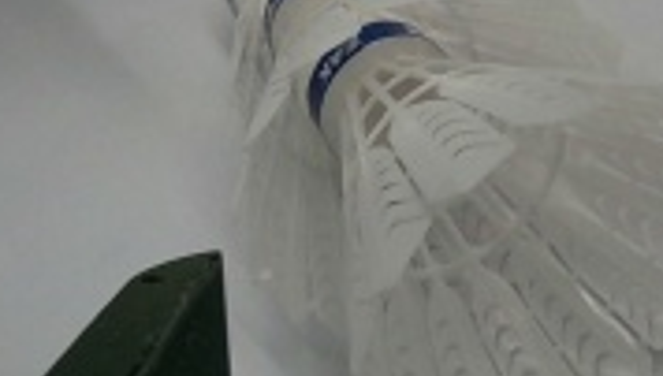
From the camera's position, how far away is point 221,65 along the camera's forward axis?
0.638 feet

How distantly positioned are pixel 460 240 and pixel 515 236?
1.0 cm

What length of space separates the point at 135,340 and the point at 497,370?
73 mm

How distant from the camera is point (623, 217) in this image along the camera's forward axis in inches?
5.34

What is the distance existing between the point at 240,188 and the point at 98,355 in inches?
3.56

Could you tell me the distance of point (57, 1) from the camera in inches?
8.71

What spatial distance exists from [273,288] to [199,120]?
5.1 centimetres

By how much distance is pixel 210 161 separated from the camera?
174 millimetres

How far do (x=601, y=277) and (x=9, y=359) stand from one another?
0.106 m

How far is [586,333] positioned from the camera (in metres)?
0.133

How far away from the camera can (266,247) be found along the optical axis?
0.152 metres

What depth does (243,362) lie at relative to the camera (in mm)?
140

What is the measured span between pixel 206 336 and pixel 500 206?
2.79 inches

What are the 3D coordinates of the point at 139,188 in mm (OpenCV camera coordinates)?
(-39, 0, 172)

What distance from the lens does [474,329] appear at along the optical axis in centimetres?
13.7

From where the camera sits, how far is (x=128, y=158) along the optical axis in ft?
0.586

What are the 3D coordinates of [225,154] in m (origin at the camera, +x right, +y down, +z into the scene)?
(-0.022, -0.007, 0.175)

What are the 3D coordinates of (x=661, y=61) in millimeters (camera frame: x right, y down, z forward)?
(72, -28, 173)
